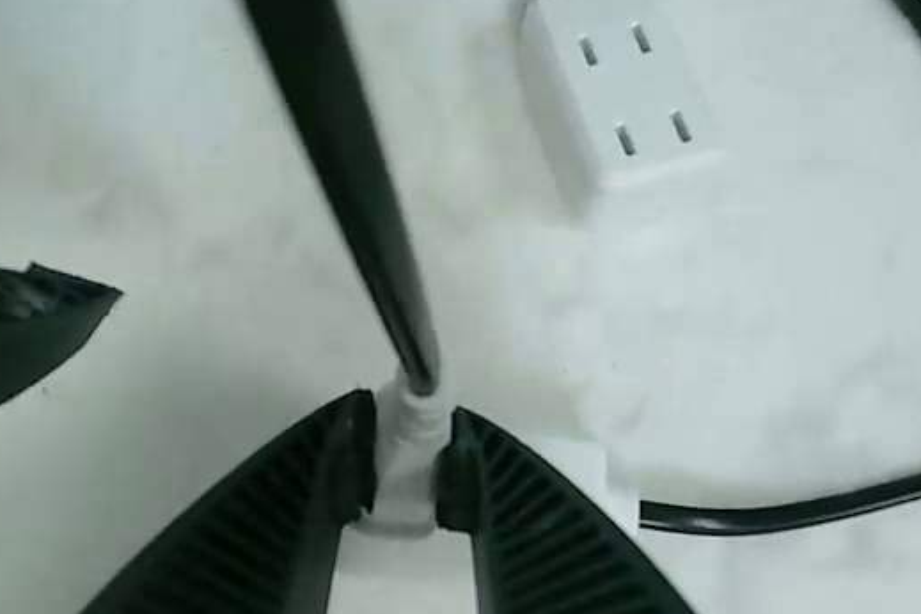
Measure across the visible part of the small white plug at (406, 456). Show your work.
True size: about 2.3 cm
Edge pixels: (396, 536), (415, 395)
Size in the image = sqrt((415 - 396)^2 + (536 - 395)^2) = 142 px
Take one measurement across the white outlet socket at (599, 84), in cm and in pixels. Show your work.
True size: about 3.4 cm
Edge pixels: (529, 114), (682, 51)
Size in the image = sqrt((682 - 529)^2 + (114 - 51)^2) = 165 px
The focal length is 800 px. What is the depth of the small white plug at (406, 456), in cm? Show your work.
Distance from the camera = focal length * true size / size in the image = 800 * 2.3 / 142 = 13.0 cm
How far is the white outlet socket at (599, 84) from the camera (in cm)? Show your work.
Distance from the camera = focal length * true size / size in the image = 800 * 3.4 / 165 = 16.5 cm
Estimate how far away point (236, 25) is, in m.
0.17
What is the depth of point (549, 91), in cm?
16.7
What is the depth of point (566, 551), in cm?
9.8
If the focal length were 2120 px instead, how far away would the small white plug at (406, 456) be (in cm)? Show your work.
Distance from the camera = focal length * true size / size in the image = 2120 * 2.3 / 142 = 34.3 cm
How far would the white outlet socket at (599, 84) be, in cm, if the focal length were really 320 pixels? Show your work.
Distance from the camera = focal length * true size / size in the image = 320 * 3.4 / 165 = 6.6 cm
